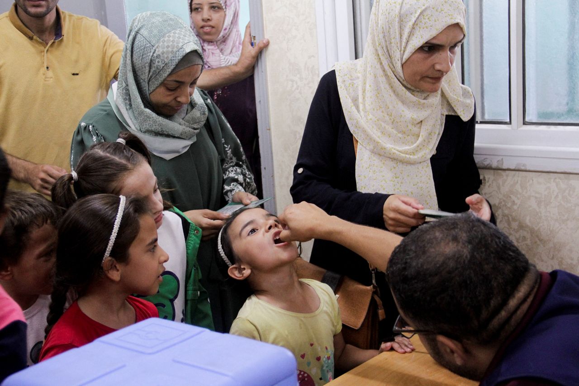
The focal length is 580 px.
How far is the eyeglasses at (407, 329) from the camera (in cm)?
132.7
